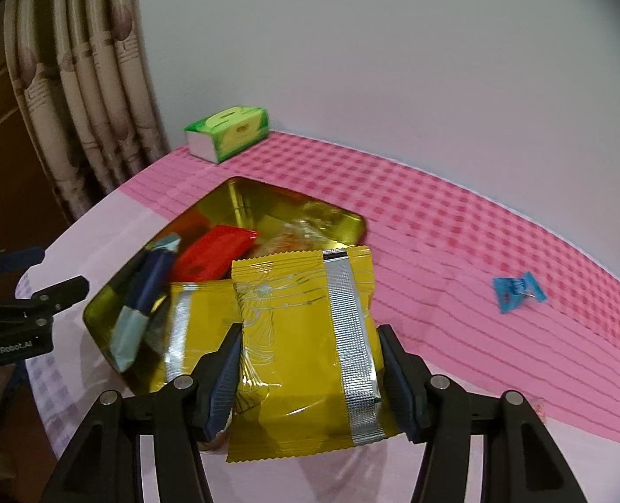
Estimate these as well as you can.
Tell me the distance from the viewpoint to the yellow snack packet at (308, 348). Roughly is fine. Write numbers in words.
Ten centimetres.
Which is closer: the surface at (106, 172), the surface at (386, 456)?
The surface at (386, 456).
If I drew a straight line from the surface at (369, 447) to the yellow snack packet at (308, 348), how long would it be? Roughly is fine. Write numbers in words.
Twelve centimetres.
Give me the depth of the surface at (113, 279). Roughly is fine. Write numbers in words.
Twenty centimetres.
What's the depth to the surface at (417, 70)? Roughly is fine. Write numbers in words.
Thirty-one centimetres.
Determine whether the surface at (369, 447) is positioned at a distance of less than 35 centimetres from the camera. Return a boolean.
True
Distance of the surface at (250, 154) from the lens? Roughly is fine. Write numbers in words.
Forty-five centimetres.
Range to the surface at (442, 347)? Roughly is fine. Write numbers in words.
Twenty-one centimetres.
